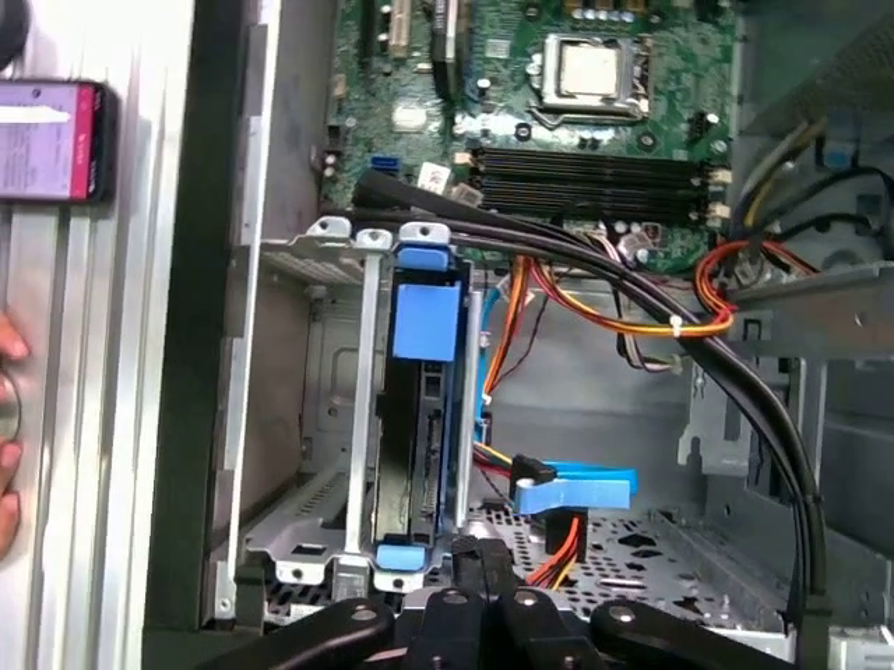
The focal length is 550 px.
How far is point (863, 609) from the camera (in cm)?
20.1
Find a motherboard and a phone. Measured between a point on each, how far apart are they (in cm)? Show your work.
Motherboard: pixel (573, 112), depth ≈ 33.6 cm
Phone: pixel (57, 122), depth ≈ 35.1 cm
Offset in the image plane ≈ 32.7 cm
Depth offset = 35.1 − 33.6 = 1.5 cm
Straight-line distance = √(offset in the image plane² + depth offset²) = √(32.7² + 1.5²) = 32.7 cm
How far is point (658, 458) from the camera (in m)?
0.349
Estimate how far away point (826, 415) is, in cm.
29.7
